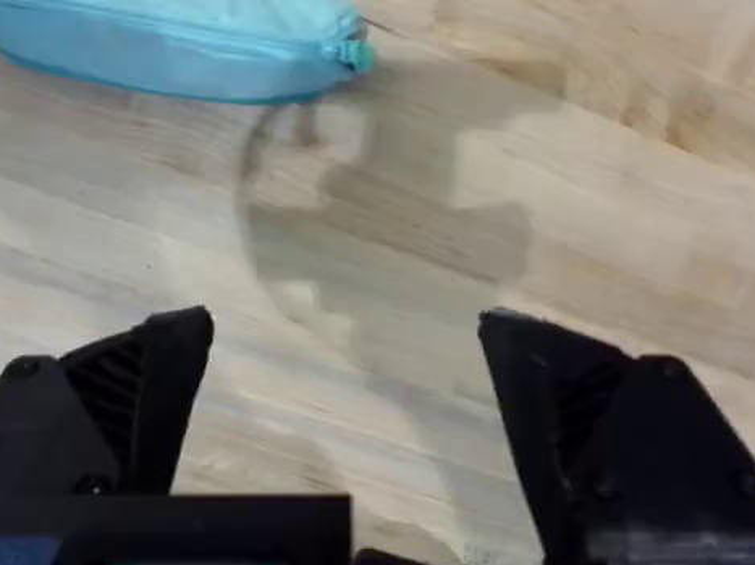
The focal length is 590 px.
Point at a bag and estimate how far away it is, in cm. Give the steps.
Position in the image: (175, 39)
Edges: (2, 52), (372, 52)
Size in the image = 372 − 2 = 370 px
Real size ≈ 21.1 cm
Distance = focal length × real size ÷ size in the image = 590 × 21.1 ÷ 370 = 33.6 cm
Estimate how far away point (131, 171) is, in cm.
40.7
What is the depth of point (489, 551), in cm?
49.7
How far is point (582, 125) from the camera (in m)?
0.404
